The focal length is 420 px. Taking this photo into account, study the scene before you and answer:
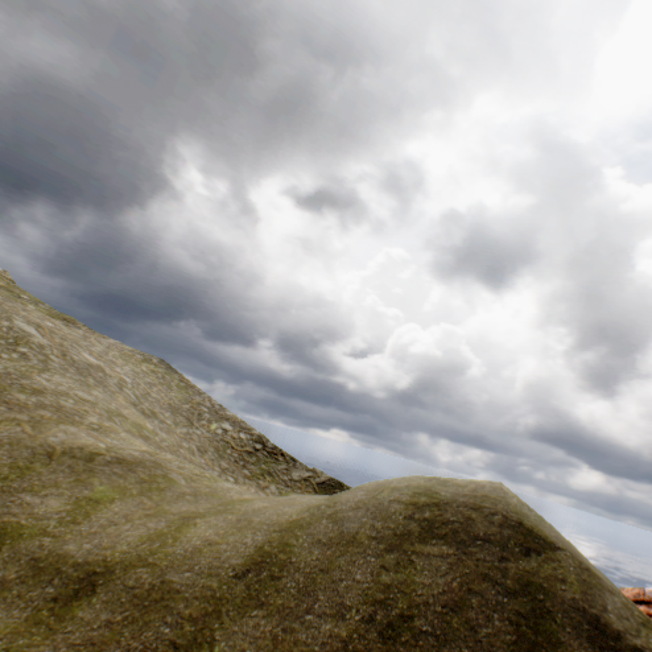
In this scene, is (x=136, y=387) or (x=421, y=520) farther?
(x=136, y=387)

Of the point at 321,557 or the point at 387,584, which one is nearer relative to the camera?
the point at 387,584

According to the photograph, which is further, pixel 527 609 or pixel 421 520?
pixel 421 520

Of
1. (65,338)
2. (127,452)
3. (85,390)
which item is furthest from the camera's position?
(65,338)

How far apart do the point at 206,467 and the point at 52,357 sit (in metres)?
12.4

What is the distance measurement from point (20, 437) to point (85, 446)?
2035 mm

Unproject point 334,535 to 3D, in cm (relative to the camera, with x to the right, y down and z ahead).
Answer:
(27, 548, 1132)

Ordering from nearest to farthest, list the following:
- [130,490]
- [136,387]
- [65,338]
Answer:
[130,490]
[65,338]
[136,387]

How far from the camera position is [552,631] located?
866 centimetres

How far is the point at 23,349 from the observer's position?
24.6 m

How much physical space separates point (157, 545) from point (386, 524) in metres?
5.85

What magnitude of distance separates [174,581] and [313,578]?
3049 mm

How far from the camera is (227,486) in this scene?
17.8 m

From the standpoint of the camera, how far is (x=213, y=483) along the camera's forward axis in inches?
689

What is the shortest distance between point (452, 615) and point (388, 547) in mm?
2198

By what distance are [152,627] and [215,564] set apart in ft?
6.35

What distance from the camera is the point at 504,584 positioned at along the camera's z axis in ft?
31.5

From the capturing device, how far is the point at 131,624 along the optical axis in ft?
28.5

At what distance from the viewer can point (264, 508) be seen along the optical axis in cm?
1364

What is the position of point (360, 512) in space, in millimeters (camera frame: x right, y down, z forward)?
(1041, 5286, 12154)

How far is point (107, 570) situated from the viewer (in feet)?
33.2

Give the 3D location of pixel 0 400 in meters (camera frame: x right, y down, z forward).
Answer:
(-13.00, 2.98, 17.95)

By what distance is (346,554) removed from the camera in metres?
10.5
